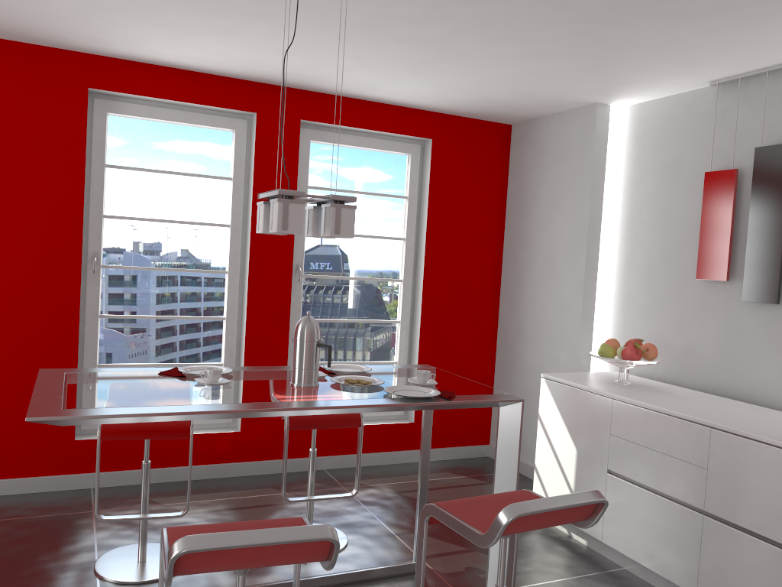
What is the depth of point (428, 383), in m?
2.780
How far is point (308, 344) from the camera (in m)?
2.573
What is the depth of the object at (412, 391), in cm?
255.9
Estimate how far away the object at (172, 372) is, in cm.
268.0
